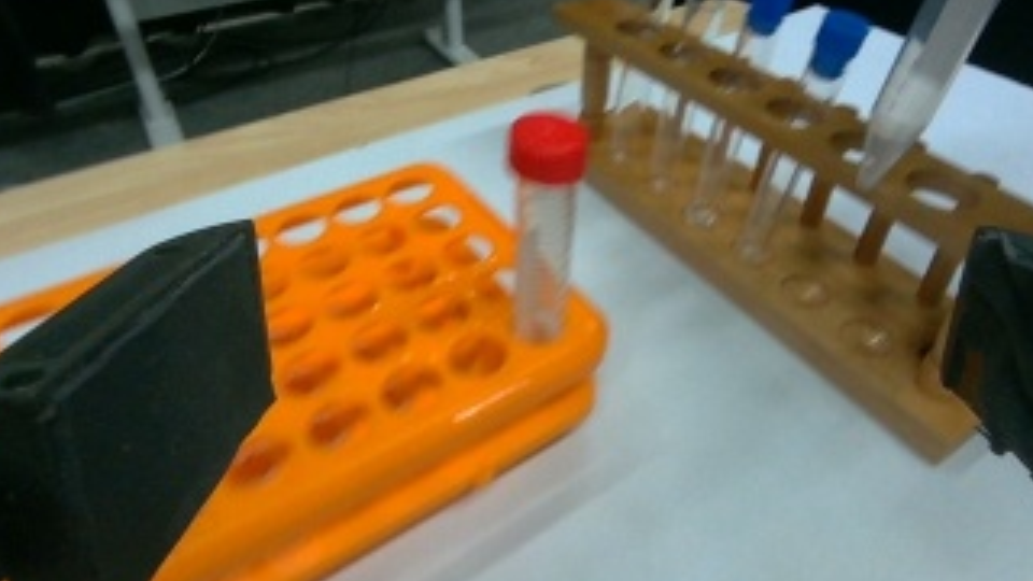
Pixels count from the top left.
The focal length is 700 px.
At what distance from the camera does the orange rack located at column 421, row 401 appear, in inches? about 8.0 inches
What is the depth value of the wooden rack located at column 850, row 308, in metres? about 0.279 metres
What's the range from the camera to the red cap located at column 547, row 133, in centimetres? about 17.9 centimetres
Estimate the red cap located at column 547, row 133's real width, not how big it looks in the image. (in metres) about 0.019 metres
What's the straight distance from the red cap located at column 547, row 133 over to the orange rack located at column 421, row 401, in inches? about 3.4 inches
